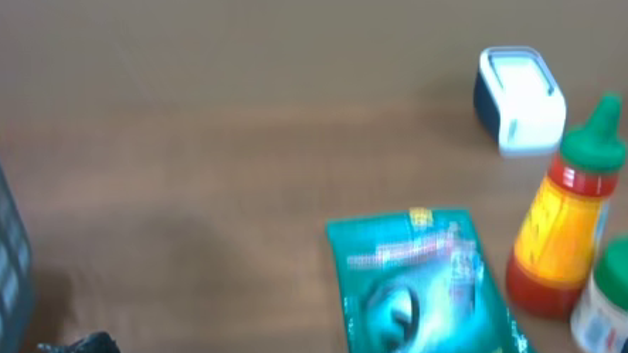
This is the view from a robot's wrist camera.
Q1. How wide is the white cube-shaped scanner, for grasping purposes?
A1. 11.5 cm

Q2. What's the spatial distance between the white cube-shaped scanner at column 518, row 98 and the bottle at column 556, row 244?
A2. 27.8 cm

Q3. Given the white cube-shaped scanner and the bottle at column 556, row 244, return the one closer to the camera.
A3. the bottle

